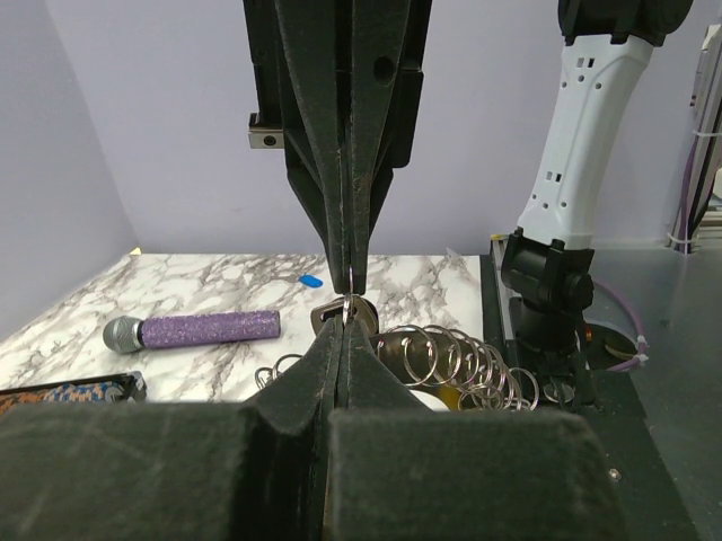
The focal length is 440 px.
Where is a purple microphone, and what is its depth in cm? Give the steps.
Pixel: (126, 335)
Edges: (103, 335), (278, 328)
Apparent span = sqrt((278 - 103)^2 + (335 - 328)^2) = 175 px
Actual span: about 23.7 cm
Distance from the camera = focal length * actual span / apparent span = 440 * 23.7 / 175 = 59.6 cm
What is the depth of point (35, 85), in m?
0.721
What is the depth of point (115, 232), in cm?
90.2
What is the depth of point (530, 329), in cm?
51.2
